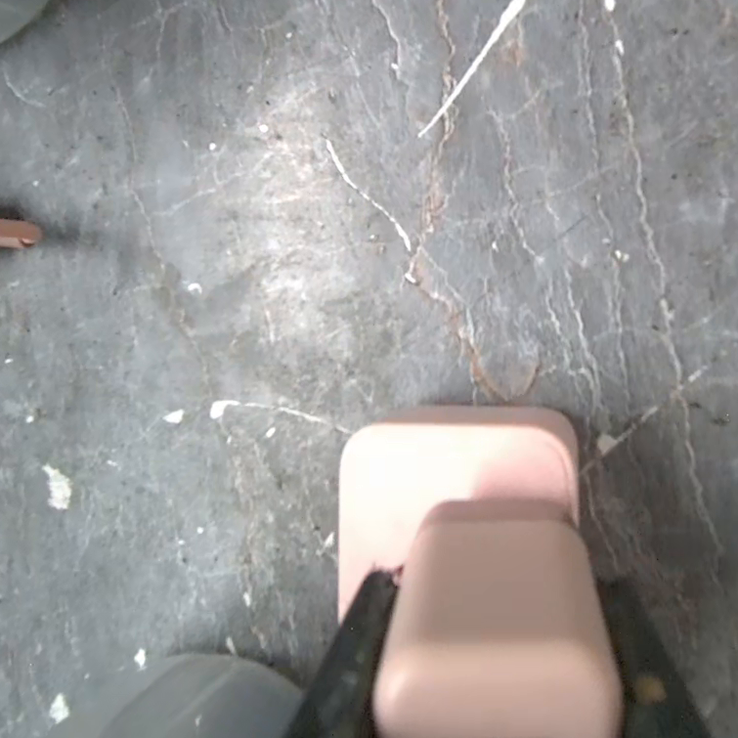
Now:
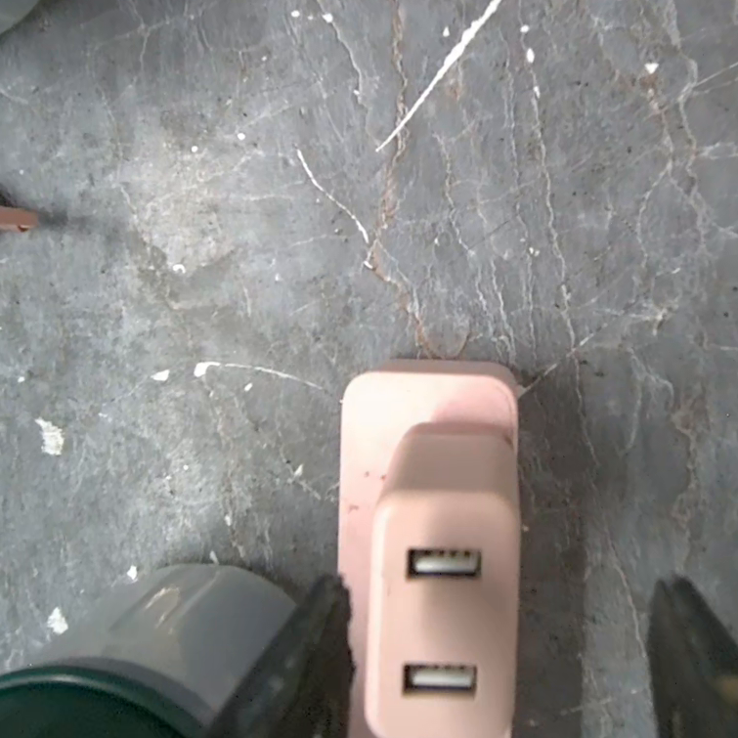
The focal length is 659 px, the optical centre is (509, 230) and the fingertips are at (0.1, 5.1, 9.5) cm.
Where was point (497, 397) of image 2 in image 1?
[551, 460]
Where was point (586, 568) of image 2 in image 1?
[708, 697]
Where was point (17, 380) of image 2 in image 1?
[25, 420]
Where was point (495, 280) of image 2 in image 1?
[571, 294]
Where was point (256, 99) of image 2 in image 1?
[280, 83]
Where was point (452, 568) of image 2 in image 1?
out of view
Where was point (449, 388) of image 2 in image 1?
[486, 447]
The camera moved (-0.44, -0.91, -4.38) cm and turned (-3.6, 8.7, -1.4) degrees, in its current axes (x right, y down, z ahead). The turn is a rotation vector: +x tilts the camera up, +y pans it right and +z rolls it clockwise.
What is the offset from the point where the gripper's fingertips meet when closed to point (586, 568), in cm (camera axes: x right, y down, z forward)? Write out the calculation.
Match in image 1: (708, 697)
Lens distortion: small
Without the rotation = (708, 697) rotated by (3.6, -8.7, 1.4) degrees = (587, 627)
Shift in y = 627 − 568 = 59 px
Pixels from centre = 627 − 230 = 397 px
Depth = (focal length × move down − pixels from centre × move ahead) ÷ shift = (659 × (-0.91) − 397 × (-4.38)) ÷ 59 = (-599.69 − (-1738.86)) ÷ 59 = 1139.17 ÷ 59 = 19.3 cm
Right of the camera ≈ 2.3 cm
Down from the camera ≈ 9.2 cm
Offset = (right, down, depth) − fingertips = (2.3, 9.2, 19.3) − (0.1, 5.1, 9.5) = (2.2, 4.1, 9.8) cm
Would closing now pinch that exact spot? no
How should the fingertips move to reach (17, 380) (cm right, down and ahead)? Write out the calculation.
Match in image 1: (25, 420)
Lens distortion: small
Without the rotation = (25, 420) rotated by (3.6, -8.7, 1.4) degrees = (-144, 384)
Shift in x = -144 − 17 = -161 px
Pixels from centre = -144 − 509 = -653 px
Depth = (focal length × move right − pixels from centre × move ahead) ÷ shift = (659 × (-0.44) − (-653) × (-4.38)) ÷ (-161) = (-289.96 − 2860.14) ÷ (-161) = -3150.1 ÷ (-161) = 19.6 cm
Right of the camera ≈ -14.6 cm
Down from the camera ≈ 4.2 cm
Offset = (right, down, depth) − fingertips = (-14.6, 4.2, 19.6) − (0.1, 5.1, 9.5) = (-14.7, -0.9, 10.1) cm
Would closing now pinch that exact spot? no
